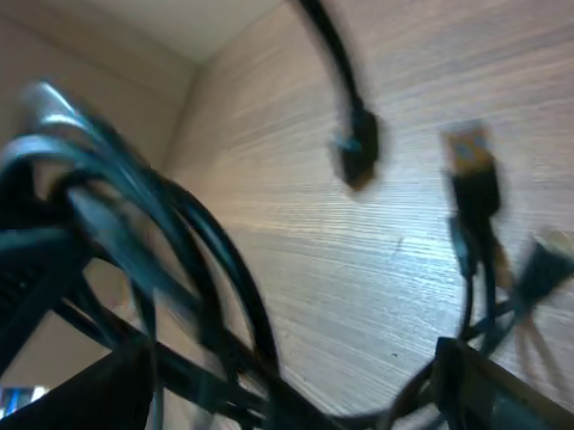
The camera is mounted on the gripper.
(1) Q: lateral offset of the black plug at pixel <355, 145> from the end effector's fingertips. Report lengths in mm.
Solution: 14 mm right
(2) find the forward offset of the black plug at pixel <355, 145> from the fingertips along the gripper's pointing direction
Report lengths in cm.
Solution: 2.6 cm
